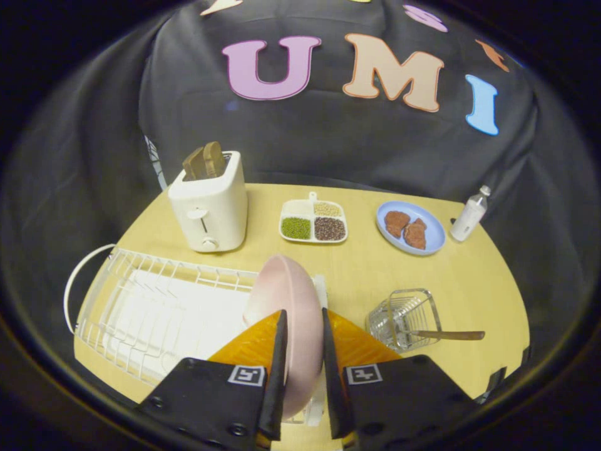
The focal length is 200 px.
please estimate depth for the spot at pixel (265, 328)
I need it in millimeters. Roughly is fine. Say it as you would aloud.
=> one hundred eight millimetres
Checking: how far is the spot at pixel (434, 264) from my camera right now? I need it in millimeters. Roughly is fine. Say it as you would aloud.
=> four hundred five millimetres
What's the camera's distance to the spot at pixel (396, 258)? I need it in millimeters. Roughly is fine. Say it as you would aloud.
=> four hundred twenty millimetres
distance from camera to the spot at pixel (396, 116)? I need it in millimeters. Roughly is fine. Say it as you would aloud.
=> five hundred thirty-four millimetres
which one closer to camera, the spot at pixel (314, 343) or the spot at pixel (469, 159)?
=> the spot at pixel (314, 343)
